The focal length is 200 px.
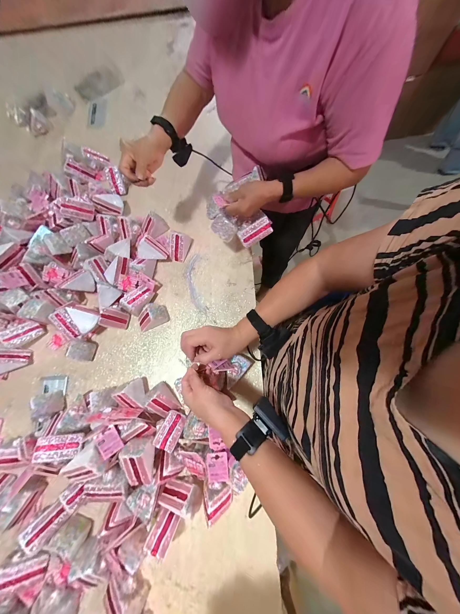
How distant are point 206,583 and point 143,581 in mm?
141

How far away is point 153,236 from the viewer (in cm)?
67.0

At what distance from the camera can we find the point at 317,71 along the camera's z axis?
1.326 feet

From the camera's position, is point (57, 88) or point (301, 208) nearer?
point (301, 208)

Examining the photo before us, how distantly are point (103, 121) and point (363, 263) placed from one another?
1.144 meters

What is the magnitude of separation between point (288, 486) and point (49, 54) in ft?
5.257

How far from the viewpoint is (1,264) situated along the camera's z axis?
1.855 feet

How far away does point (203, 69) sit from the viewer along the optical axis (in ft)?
1.539

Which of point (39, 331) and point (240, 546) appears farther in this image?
point (39, 331)

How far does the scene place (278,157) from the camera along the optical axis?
0.479 meters

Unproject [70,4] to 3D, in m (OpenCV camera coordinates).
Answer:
(-0.770, -1.455, 0.986)

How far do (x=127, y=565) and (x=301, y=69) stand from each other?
3.478 feet

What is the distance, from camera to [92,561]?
0.430m

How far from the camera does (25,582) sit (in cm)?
44.6

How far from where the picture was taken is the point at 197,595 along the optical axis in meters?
0.450

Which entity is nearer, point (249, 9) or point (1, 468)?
point (249, 9)

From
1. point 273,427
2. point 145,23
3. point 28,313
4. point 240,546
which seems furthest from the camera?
point 145,23

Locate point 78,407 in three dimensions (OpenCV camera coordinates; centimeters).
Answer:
(-38.0, 25.2, 51.3)

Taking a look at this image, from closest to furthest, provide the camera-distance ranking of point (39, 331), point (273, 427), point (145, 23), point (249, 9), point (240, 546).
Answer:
point (273, 427), point (249, 9), point (240, 546), point (39, 331), point (145, 23)

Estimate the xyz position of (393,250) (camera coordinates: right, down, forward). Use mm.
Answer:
(170, -58, 212)

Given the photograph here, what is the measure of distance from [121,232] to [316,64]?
640 millimetres

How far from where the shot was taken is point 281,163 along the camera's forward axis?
1.636 feet

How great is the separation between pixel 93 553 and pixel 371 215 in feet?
6.354
